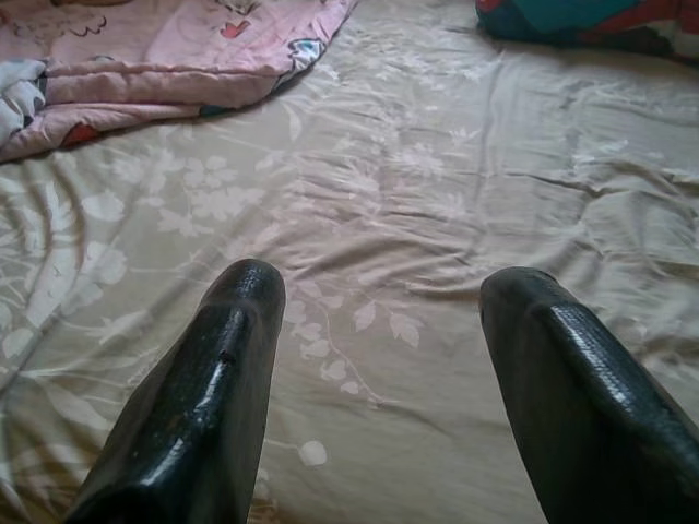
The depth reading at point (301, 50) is 0.789 meters.
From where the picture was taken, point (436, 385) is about 0.399 meters away.
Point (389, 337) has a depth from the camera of 0.430 meters.
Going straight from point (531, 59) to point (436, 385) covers 0.792 meters.
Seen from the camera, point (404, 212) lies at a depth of 0.561 meters.
